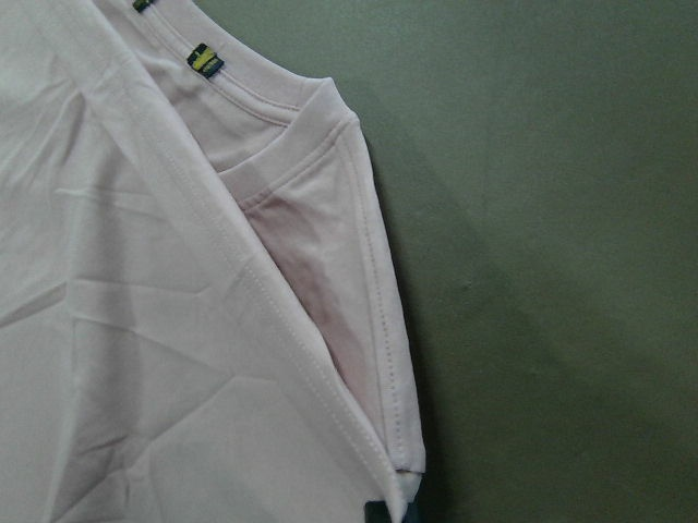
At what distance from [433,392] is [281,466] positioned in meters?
0.071

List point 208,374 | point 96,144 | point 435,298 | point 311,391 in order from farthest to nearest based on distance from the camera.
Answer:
1. point 96,144
2. point 208,374
3. point 435,298
4. point 311,391

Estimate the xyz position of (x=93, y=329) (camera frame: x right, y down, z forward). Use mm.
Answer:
(-122, 33, 239)

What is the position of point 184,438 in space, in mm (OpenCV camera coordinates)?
(-74, 80, 225)

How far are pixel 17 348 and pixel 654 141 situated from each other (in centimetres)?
29.9

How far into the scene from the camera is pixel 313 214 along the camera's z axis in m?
0.218

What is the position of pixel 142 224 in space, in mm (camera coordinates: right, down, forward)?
(-98, -17, 239)

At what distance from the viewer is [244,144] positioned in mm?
230

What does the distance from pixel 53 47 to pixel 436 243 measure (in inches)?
8.81

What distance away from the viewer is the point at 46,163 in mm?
256

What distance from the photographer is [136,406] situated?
0.758ft

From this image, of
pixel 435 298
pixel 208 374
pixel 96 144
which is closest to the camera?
pixel 435 298

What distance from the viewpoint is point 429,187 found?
0.683 feet

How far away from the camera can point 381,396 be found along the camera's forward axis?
17.8 cm

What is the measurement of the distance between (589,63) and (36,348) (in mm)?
279

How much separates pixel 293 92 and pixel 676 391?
0.631ft

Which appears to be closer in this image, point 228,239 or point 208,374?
point 228,239

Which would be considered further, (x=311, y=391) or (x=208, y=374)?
(x=208, y=374)

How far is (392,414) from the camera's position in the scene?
0.562 feet

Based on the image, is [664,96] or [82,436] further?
[82,436]

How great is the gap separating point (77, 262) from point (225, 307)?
0.274 feet

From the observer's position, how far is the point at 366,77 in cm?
21.9

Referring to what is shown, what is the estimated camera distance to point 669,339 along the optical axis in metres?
0.181
